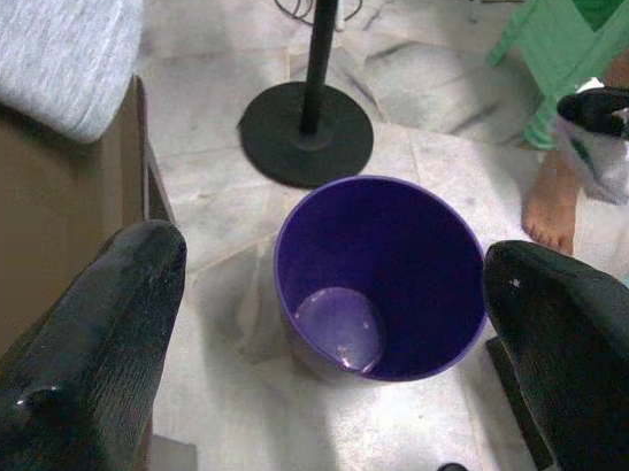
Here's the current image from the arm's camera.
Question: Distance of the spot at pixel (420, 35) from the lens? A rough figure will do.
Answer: About 1195 mm.

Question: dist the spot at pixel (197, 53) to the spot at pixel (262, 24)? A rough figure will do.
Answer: About 189 mm.

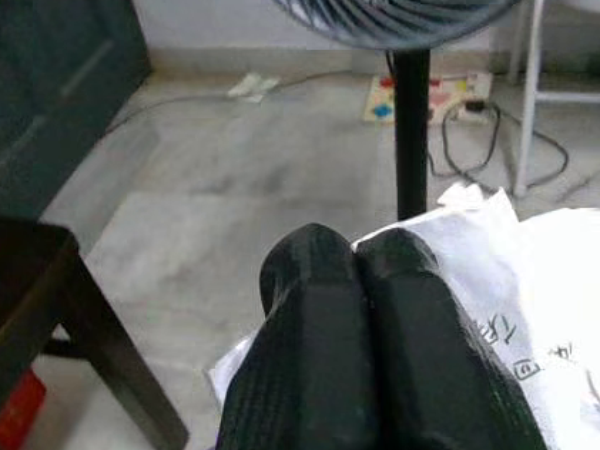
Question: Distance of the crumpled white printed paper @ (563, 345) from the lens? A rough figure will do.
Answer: About 104 mm.

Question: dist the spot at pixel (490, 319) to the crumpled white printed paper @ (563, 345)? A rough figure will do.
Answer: About 13 mm.

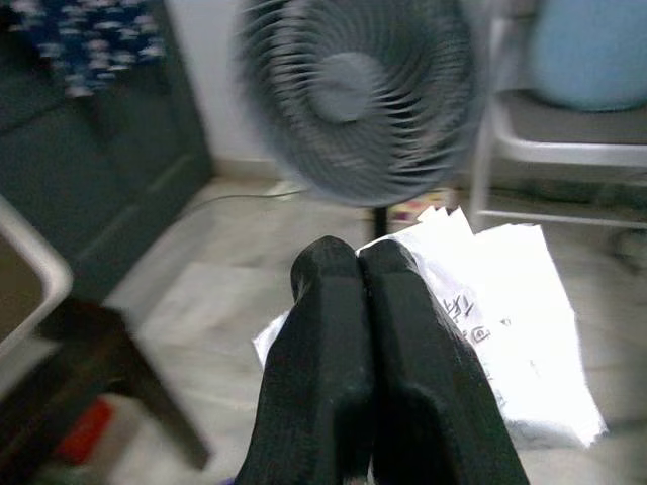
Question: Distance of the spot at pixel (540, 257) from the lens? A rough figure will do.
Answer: About 112 mm.

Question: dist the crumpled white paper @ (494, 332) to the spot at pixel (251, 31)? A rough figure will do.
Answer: About 390 mm.

